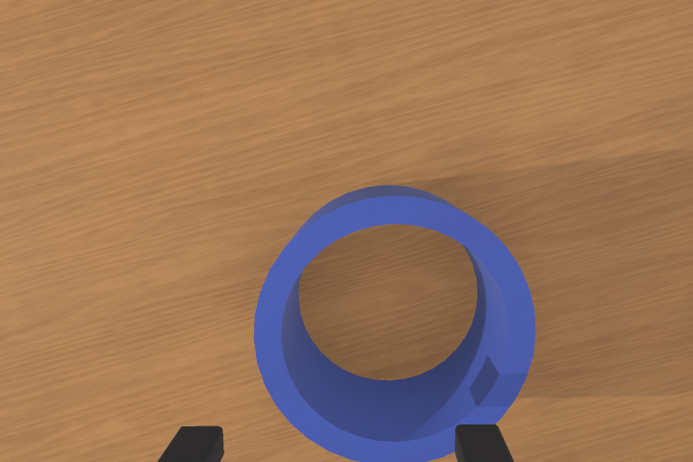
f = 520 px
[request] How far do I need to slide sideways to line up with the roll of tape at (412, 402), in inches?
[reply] right 1.0 inches
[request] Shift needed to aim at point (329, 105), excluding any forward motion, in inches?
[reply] left 0.3 inches and up 4.0 inches
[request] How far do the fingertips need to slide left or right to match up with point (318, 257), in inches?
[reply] left 0.5 inches
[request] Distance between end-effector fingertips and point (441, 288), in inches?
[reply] approx. 3.4 inches
